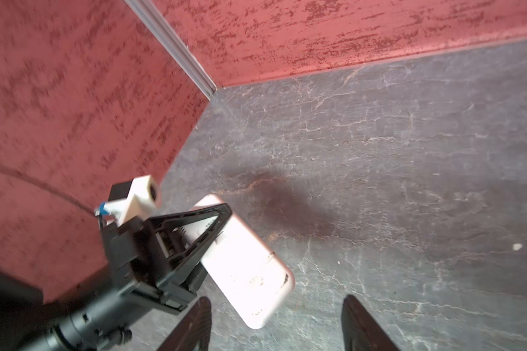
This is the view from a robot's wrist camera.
For the fingertips to be even with the white remote at (254, 279), the arm must advance 7.6 cm.
The white remote at (254, 279) is positioned to the gripper's left.
